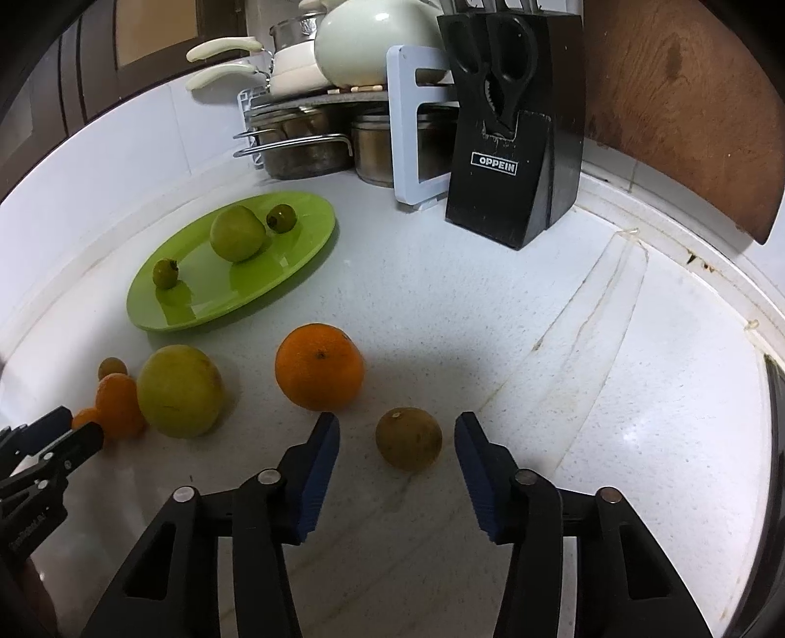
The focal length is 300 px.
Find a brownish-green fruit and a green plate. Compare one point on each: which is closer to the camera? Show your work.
Brownish-green fruit: at (407, 433), depth ~ 11.4 cm
Green plate: at (214, 286), depth ~ 21.7 cm
Depths: 11.4 < 21.7
Closer: brownish-green fruit
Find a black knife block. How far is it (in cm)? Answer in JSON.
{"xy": [500, 109], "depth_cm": 16.9}
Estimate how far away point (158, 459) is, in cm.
12.4
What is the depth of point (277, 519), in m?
0.06
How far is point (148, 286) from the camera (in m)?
0.22
